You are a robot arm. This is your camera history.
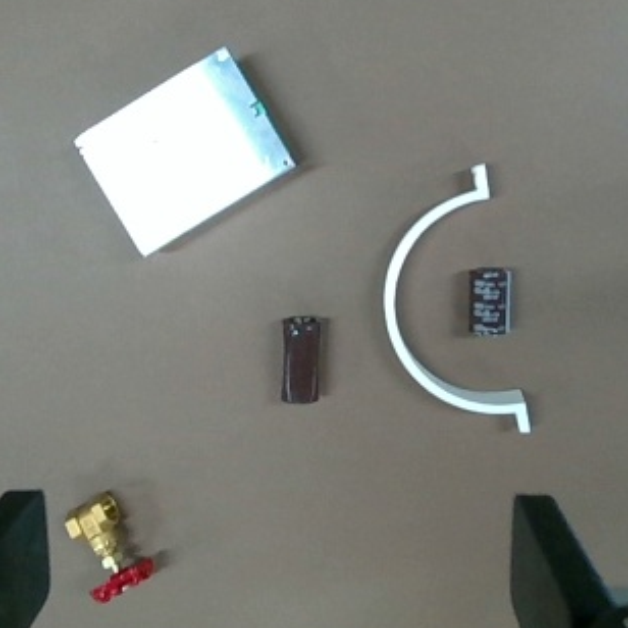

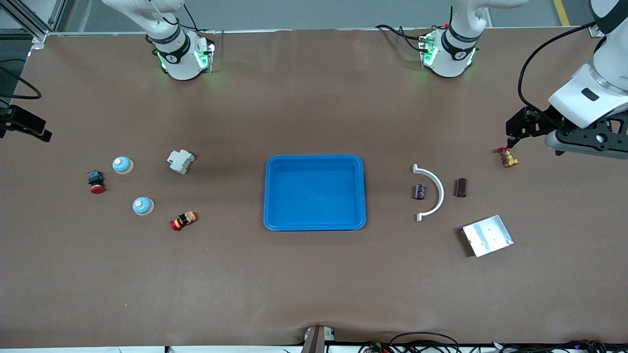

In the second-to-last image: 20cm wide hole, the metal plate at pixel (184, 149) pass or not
yes

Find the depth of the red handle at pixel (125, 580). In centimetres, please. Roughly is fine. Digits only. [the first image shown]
61

